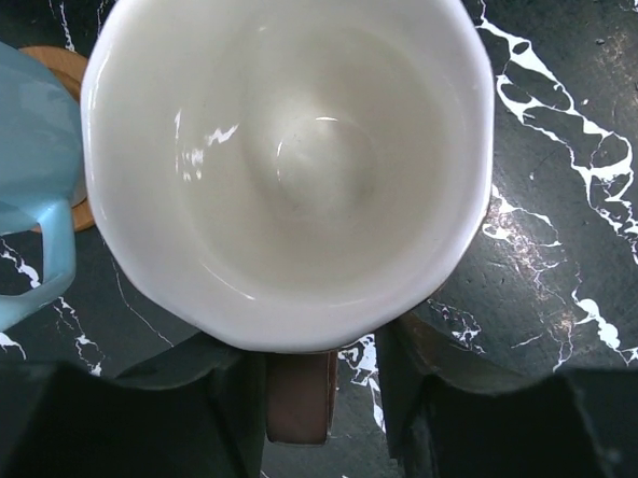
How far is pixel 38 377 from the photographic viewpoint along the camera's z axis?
0.038 metres

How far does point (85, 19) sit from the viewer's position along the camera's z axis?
205 millimetres

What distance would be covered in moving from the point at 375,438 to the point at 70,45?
9.72 inches

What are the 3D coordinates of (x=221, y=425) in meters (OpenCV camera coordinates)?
(-0.019, 0.037, 0.084)

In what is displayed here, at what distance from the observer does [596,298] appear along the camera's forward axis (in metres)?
0.192

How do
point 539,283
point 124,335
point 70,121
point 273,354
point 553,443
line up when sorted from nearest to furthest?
point 553,443
point 273,354
point 70,121
point 539,283
point 124,335

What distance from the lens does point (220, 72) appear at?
0.103 meters

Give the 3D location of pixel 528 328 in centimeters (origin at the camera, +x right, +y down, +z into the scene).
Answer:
(10.0, 4.3, 19.7)

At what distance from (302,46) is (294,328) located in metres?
0.070

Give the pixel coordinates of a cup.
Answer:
(286, 164)

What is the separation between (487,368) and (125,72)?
3.67 inches

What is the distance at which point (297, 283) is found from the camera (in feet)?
0.327

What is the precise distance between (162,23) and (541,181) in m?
0.170

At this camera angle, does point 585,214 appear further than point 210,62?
Yes

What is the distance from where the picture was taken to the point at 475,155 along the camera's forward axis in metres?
0.085

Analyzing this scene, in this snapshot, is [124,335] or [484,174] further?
[124,335]

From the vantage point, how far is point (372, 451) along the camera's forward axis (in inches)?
8.35

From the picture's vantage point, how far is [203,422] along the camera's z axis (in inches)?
2.84
